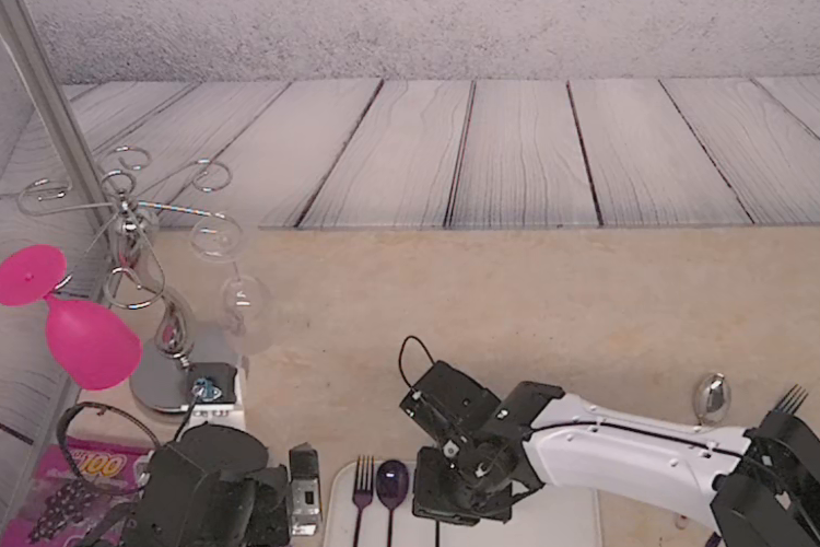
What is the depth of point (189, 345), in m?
1.013
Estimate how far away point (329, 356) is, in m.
1.097
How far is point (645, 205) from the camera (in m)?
1.242
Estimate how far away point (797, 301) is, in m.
1.154
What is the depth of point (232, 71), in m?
1.070
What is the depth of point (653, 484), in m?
0.583
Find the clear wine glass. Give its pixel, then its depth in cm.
(252, 317), 95.7 cm
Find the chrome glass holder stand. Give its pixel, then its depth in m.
(140, 231), 0.837 m
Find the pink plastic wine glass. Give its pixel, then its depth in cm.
(93, 344), 87.8 cm
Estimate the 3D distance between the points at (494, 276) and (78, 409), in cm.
74.8
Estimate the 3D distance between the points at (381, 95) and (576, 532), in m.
0.604
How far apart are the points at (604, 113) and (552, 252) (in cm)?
21.8
